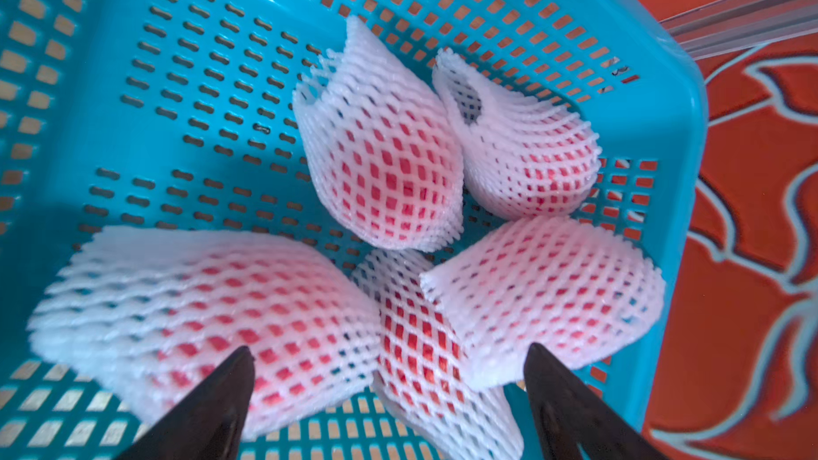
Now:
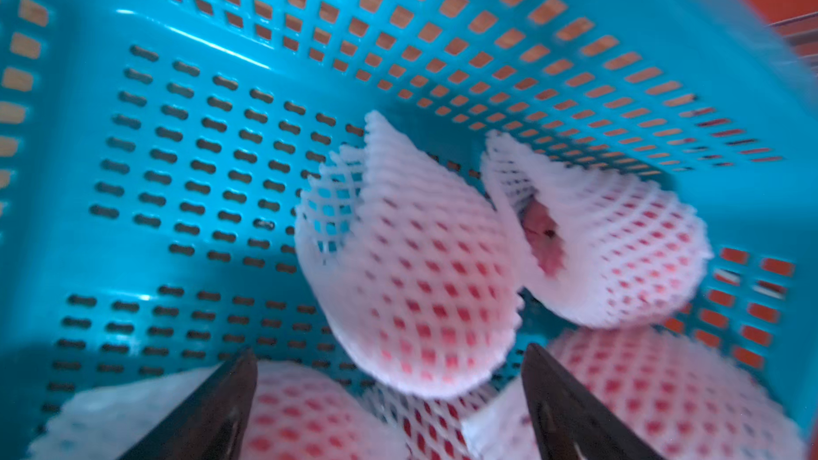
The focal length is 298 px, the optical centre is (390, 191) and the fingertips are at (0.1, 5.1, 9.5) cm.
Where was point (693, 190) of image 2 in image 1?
[593, 114]
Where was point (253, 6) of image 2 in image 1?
out of view
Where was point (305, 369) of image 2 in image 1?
[295, 242]
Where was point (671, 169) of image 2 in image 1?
[576, 98]
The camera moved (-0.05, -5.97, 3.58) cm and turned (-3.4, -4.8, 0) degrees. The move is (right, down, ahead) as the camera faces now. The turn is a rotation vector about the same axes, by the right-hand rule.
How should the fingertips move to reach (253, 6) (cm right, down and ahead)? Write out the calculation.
Match in image 1: out of view, so can't triangulate
Depth by eye ≈ 10.5 cm
Right of the camera ≈ -4.8 cm
Down from the camera ≈ -6.1 cm
Offset = (right, down, depth) - fingertips = (-4.8, -6.1, 10.5) - (0.1, 5.1, 9.5) = (-4.9, -11.2, 1.0) cm
Between the fingers? no
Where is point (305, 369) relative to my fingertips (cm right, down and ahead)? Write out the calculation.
Match in image 1: (295, 242)
Lens distortion: small
Without the rotation = (295, 242) rotated by (3.4, 4.8, 0) degrees = (323, 223)
Shift in y = 223 - 369 = -146 px
Pixels from centre = 223 - 191 = 32 px
Depth = (focal length * move down - pixels from centre * move ahead) / shift = (298 * (-5.97) - 32 * 3.58) / (-146) = (-1779.06 - 114.56) / (-146) = -1893.62 / (-146) = 13.0 cm
Right of the camera ≈ -3.7 cm
Down from the camera ≈ 7.2 cm
Offset = (right, down, depth) - fingertips = (-3.7, 7.2, 13.0) - (0.1, 5.1, 9.5) = (-3.8, 2.1, 3.5) cm
Between the fingers? no
